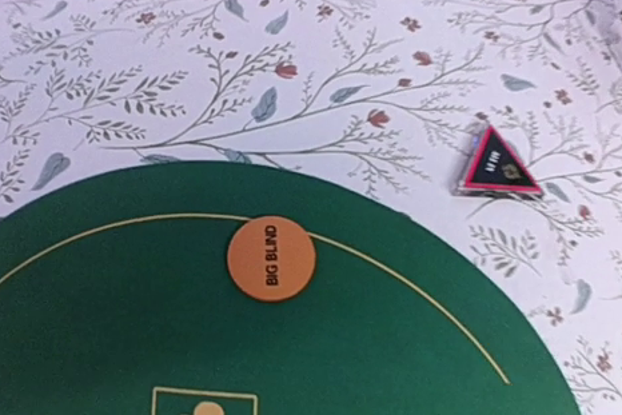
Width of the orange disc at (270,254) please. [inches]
1.9 inches

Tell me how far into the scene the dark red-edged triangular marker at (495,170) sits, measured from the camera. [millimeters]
291 millimeters

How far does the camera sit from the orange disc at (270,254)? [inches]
9.7 inches

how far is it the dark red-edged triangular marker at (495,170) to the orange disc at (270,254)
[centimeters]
15.6 centimeters

